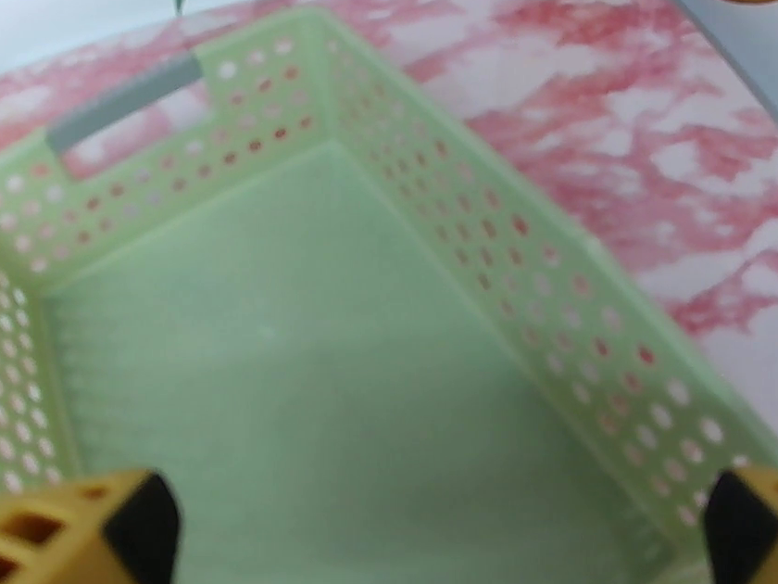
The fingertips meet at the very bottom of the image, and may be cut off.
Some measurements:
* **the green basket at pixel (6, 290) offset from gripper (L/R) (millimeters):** left 208
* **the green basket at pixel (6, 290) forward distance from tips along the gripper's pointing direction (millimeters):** 135
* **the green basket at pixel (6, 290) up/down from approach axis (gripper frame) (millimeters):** down 52
